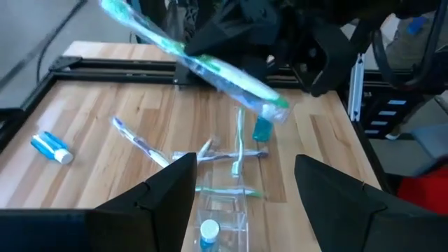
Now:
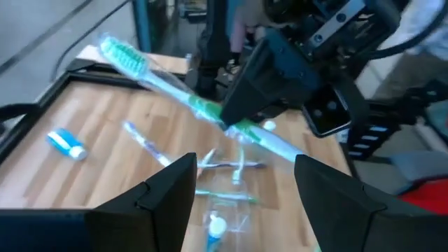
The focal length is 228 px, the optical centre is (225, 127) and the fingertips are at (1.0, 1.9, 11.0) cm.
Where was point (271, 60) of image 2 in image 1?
[239, 9]
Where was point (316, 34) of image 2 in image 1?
out of view
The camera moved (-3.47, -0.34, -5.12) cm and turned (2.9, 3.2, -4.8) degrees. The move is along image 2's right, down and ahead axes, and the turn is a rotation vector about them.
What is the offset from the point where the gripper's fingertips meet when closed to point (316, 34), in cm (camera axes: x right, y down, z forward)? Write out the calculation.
Match in image 1: out of view, so can't triangulate
Depth ≈ 16.4 cm
Right of the camera = (x − centre x) × depth / focal length = (316 − 225) × 16.4 / 228 = 6.5 cm
Down from the camera = (y − centre y) × depth / focal length = (34 − 127) × 16.4 / 228 = -6.7 cm
Offset = (right, down, depth) − fingertips = (6.5, -6.7, 16.4) − (1.0, 1.9, 11.0) = (5.5, -8.6, 5.4) cm
Would the fingertips close on that exact spot? no
